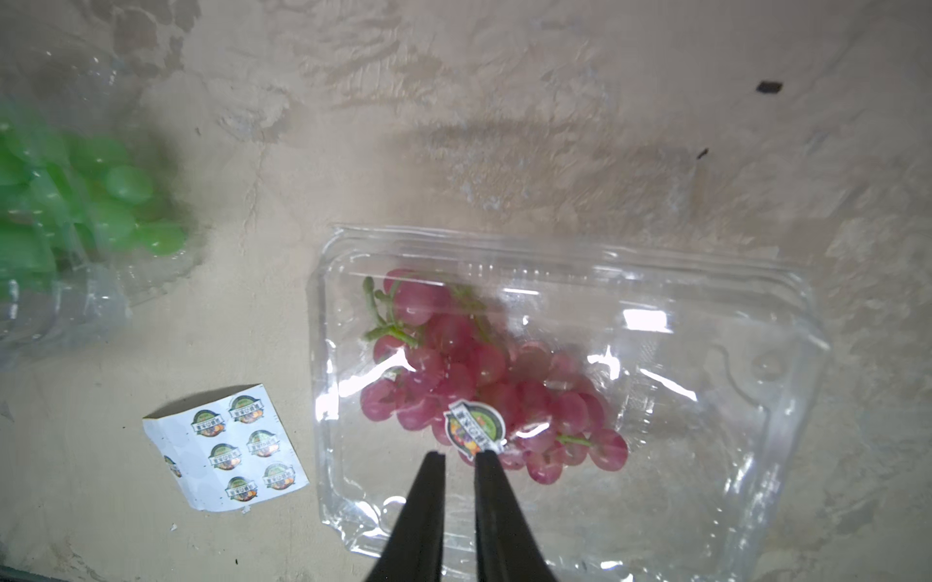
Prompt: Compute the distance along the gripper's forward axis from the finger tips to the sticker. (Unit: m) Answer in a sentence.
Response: The forward distance from the fingertips along the gripper's pointing direction to the sticker is 0.049 metres.

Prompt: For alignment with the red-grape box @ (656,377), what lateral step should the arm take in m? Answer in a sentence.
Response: The sideways correction needed to align the end effector with the red-grape box is 0.102 metres right.

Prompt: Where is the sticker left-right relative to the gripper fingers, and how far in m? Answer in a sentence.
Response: The off-center distance of the sticker from the gripper centerline is 0.006 metres right.

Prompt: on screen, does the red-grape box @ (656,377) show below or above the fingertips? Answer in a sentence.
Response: The red-grape box @ (656,377) appears above the fingertips in the 2D image.

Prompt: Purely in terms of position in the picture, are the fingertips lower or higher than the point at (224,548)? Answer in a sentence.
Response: The fingertips are higher in the picture.

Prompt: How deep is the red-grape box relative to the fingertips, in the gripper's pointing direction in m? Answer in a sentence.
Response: Looking down the gripper's axis, the fingertips are behind the red-grape box by 0.074 metres.

